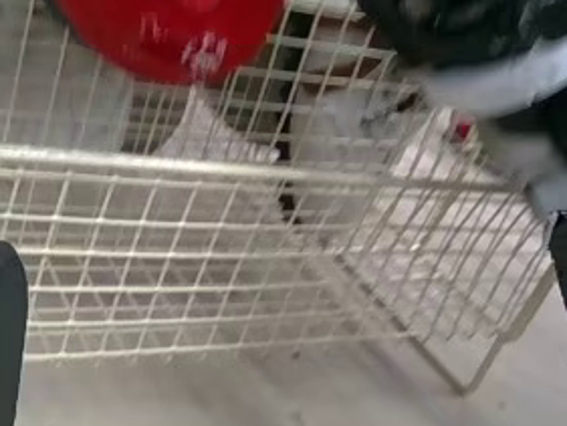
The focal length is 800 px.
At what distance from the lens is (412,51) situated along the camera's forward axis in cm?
20.3

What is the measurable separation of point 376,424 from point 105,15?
18.2cm

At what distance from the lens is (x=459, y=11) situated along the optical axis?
0.193 m

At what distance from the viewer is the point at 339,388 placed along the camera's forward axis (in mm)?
309

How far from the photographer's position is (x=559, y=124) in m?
0.221

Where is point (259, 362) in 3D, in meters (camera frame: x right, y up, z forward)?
(-0.009, -0.057, 0.306)

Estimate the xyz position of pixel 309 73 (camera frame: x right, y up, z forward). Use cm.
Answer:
(1.1, 5.7, 32.8)

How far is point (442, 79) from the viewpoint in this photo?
20.3 centimetres

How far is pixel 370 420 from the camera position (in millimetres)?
297

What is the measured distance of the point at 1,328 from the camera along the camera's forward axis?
0.084m

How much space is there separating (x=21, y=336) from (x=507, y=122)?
16.7 cm

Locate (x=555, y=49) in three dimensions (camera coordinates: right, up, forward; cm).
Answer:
(6.4, 3.9, 19.2)

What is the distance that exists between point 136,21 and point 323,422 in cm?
16.3

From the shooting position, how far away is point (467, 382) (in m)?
0.342

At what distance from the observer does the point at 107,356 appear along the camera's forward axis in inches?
10.69
